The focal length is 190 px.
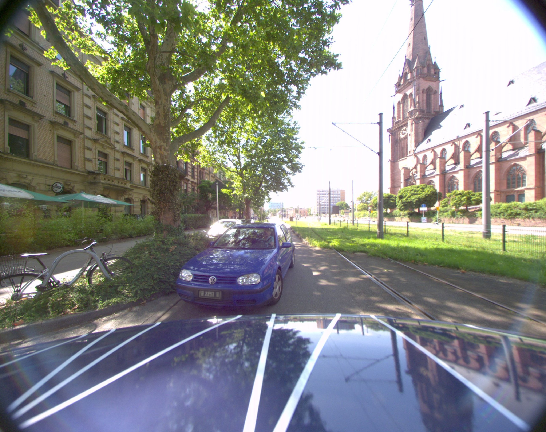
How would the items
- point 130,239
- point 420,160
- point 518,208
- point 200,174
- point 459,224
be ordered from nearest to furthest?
1. point 130,239
2. point 518,208
3. point 459,224
4. point 200,174
5. point 420,160

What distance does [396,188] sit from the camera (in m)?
67.6

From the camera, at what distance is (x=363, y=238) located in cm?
1257

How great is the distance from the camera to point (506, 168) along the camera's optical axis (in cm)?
3629

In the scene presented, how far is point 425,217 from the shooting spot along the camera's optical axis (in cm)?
3416

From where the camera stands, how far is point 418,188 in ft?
131

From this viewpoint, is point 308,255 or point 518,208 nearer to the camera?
point 308,255

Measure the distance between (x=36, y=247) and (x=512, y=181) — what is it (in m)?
61.3

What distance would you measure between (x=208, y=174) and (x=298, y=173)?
27753 mm

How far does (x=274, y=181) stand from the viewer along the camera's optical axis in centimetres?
2243

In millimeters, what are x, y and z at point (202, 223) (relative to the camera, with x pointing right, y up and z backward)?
(-9025, -628, -24066)

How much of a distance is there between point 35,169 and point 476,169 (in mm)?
65254

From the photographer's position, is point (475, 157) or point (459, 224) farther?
point (475, 157)

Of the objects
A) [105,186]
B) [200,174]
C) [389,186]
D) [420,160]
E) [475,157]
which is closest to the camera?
[105,186]

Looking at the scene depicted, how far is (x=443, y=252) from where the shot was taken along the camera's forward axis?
302 inches

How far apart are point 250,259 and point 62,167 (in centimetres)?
1885

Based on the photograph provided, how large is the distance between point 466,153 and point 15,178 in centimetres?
6637

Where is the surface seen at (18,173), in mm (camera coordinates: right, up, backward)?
(-15281, 2677, -11481)

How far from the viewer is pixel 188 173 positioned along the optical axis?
3382 cm

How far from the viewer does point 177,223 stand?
640 cm

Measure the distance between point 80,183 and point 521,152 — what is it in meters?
65.1

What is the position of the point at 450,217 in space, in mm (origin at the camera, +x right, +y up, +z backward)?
(30336, 132, -33037)

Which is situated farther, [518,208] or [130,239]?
[518,208]
